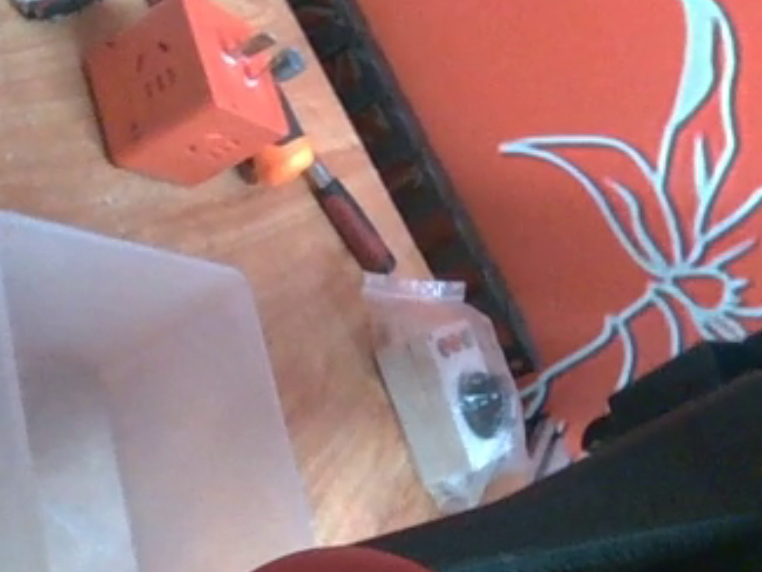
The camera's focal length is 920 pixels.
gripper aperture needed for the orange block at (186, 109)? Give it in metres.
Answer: approximately 0.07 metres
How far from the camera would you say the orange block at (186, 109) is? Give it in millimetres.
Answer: approximately 381 millimetres
